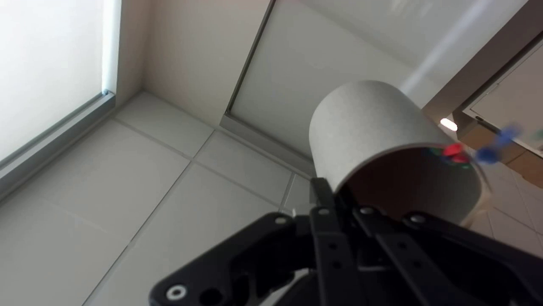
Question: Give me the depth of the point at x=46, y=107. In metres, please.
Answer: 1.20

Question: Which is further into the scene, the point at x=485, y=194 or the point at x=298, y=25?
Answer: point at x=298, y=25

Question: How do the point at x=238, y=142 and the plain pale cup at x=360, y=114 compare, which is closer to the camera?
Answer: plain pale cup at x=360, y=114

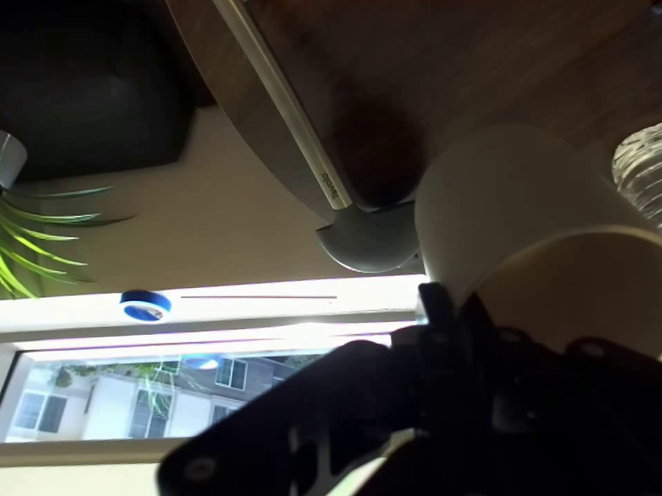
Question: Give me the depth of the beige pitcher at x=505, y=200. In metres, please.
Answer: 0.16

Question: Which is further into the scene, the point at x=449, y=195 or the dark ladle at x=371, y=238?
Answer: dark ladle at x=371, y=238

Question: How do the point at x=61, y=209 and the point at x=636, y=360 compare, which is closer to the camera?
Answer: point at x=636, y=360

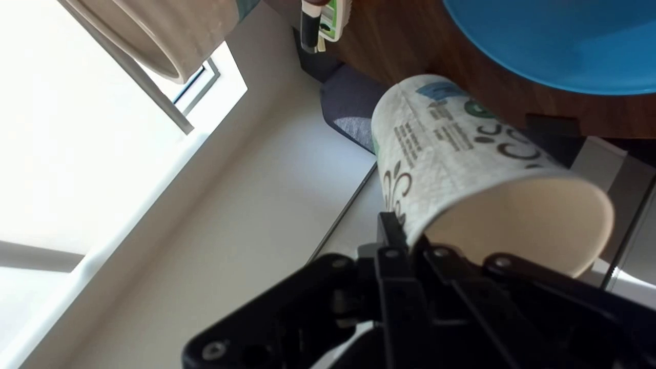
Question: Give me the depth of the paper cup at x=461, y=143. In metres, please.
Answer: 0.15

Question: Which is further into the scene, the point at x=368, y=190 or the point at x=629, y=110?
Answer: point at x=368, y=190

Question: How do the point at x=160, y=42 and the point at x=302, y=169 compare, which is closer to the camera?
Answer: point at x=160, y=42

